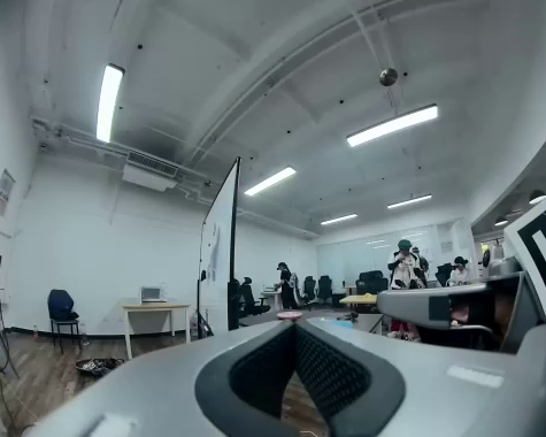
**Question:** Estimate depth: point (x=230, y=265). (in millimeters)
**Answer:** 639 millimeters

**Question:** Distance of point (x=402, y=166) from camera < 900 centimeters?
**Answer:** yes

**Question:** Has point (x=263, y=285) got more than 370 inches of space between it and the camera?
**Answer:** no

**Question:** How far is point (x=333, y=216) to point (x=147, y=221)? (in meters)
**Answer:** 5.631 meters

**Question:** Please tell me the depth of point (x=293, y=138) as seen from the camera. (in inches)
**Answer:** 125.2 inches

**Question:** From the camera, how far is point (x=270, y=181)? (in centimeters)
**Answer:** 300.1 centimeters

